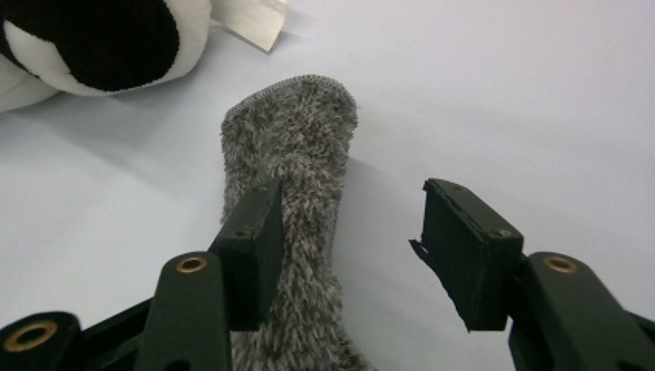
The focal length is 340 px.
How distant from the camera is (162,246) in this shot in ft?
0.634

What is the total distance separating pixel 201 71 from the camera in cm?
25.7

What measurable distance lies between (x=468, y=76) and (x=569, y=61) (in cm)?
5.8

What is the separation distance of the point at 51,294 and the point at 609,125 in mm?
324

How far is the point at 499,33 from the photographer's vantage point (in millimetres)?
220

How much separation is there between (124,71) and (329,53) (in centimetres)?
13.6

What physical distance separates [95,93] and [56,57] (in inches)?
1.68

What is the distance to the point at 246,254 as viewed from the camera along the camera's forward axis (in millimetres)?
71

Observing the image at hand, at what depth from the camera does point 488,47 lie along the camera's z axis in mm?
217

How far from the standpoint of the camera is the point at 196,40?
0.235 metres

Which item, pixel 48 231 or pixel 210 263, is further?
pixel 48 231

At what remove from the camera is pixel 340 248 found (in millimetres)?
174

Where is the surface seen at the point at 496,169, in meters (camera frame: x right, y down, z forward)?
(0.090, -0.008, 0.178)

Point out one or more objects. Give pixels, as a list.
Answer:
- grey fuzzy sock [289,192]

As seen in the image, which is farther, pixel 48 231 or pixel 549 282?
pixel 48 231

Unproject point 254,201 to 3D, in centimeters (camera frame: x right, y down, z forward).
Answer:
(-1.9, 0.4, 8.9)

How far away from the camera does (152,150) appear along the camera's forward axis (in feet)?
0.754

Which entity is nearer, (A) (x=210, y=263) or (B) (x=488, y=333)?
(A) (x=210, y=263)
